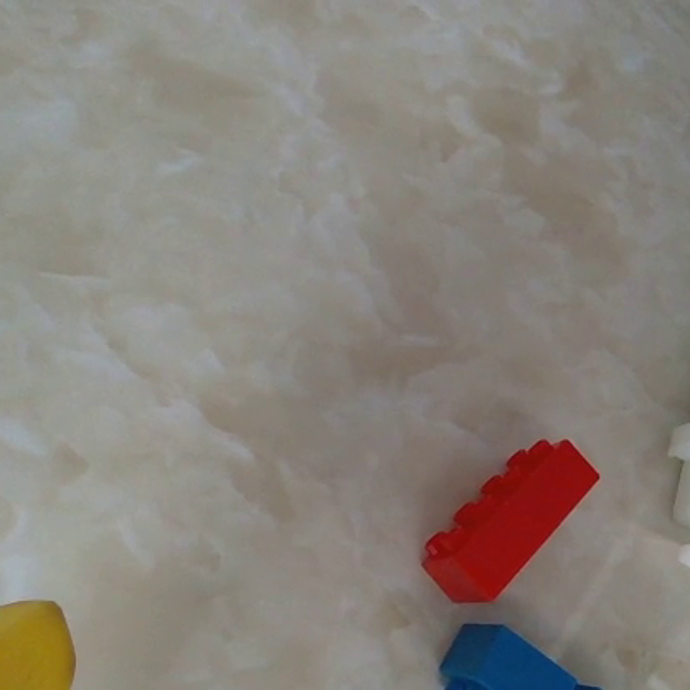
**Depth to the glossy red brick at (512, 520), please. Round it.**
Roughly 22 cm.

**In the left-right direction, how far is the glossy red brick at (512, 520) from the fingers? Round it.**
4 cm to the right.

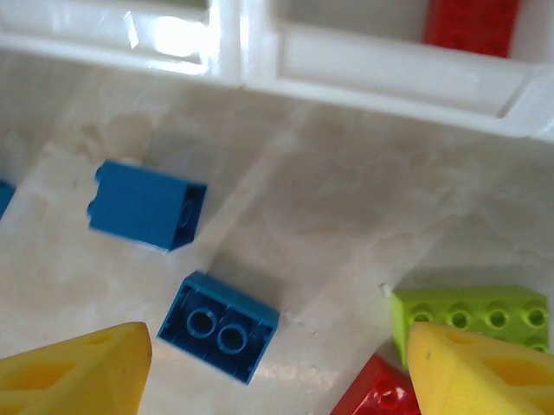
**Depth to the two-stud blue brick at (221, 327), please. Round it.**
Roughly 16 cm.

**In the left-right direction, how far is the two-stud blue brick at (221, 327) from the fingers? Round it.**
3 cm to the left.

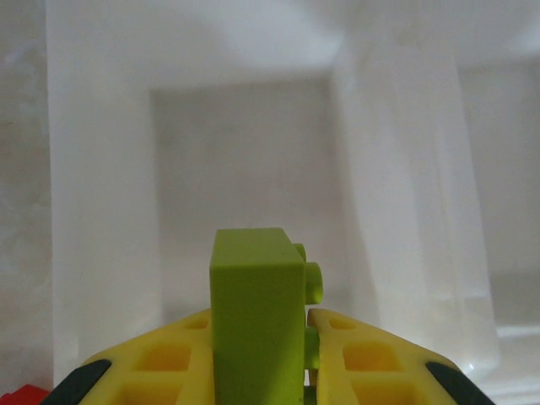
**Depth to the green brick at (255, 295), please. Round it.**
Roughly 7 cm.

